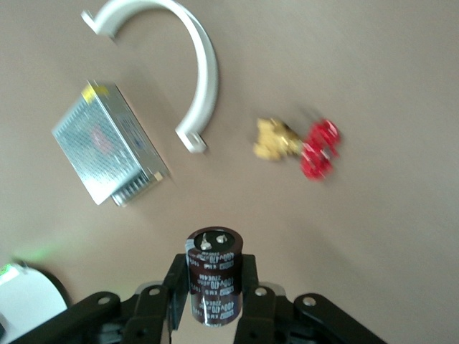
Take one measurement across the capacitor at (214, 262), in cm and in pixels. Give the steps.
Real size ≈ 5.3 cm
Edge pixels: (214, 226), (214, 326)
Size in pixels = 326 - 226 = 100 px
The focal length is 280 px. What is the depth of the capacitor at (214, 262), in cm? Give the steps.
Distance from the camera = focal length * real size / size in pixels = 280 * 5.3 / 100 = 14.8 cm
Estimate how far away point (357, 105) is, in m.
0.243
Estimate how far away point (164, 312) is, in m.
0.102
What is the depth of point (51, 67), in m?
0.377
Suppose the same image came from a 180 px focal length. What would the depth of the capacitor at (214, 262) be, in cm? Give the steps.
Distance from the camera = focal length * real size / size in pixels = 180 * 5.3 / 100 = 9.5 cm
